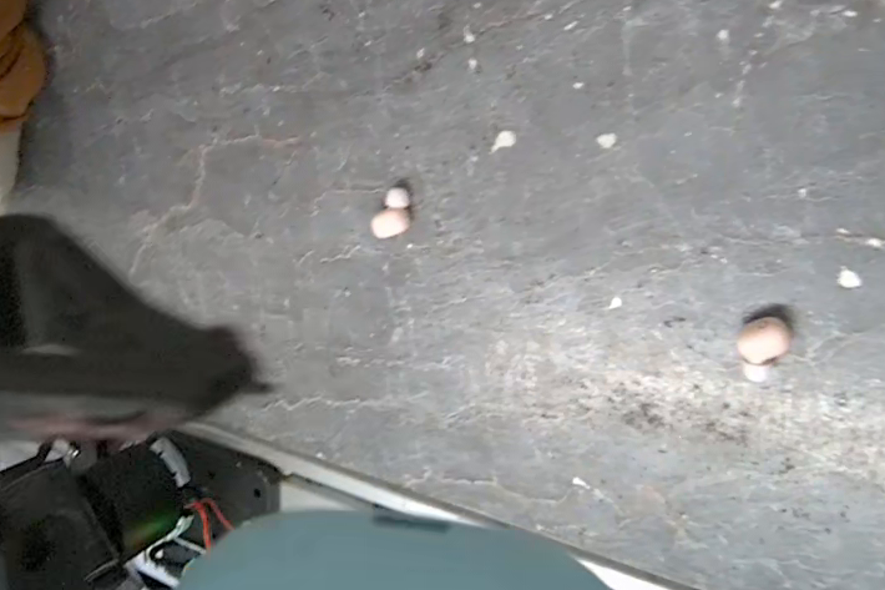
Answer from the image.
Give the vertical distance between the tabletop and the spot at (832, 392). 0.0 centimetres
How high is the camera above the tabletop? 37.8 centimetres
